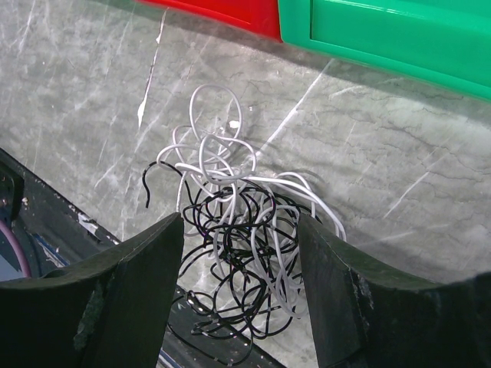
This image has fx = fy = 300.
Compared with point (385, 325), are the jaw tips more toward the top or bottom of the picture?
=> Top.
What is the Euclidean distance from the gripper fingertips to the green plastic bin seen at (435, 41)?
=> 10.7 centimeters.
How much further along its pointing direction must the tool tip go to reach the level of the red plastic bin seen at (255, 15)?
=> 6.8 centimeters.
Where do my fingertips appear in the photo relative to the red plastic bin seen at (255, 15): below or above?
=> Below.
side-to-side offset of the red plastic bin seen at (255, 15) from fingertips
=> Right by 0.6 centimeters.
